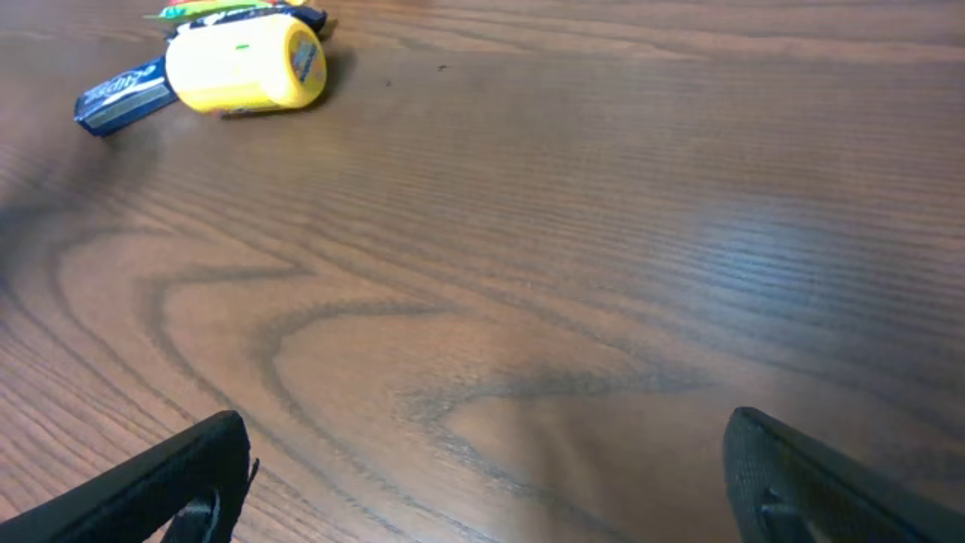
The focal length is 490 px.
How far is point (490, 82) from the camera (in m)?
0.30
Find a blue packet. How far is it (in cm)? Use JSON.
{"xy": [128, 97], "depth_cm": 37.7}
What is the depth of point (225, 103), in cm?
32.6
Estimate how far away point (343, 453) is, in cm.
20.4
